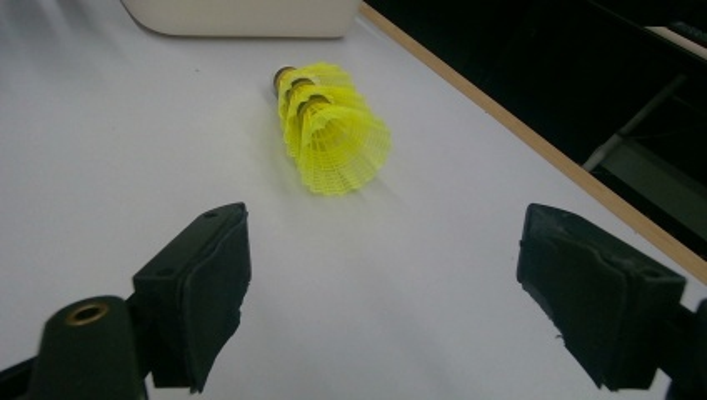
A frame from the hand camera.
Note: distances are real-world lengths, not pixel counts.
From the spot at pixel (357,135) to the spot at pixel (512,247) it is 14.7 centimetres.
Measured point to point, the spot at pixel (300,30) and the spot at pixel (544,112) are 144.0 centimetres apart.
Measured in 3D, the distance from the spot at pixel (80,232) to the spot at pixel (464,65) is 153.5 centimetres.
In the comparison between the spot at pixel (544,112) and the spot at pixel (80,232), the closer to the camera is the spot at pixel (80,232).
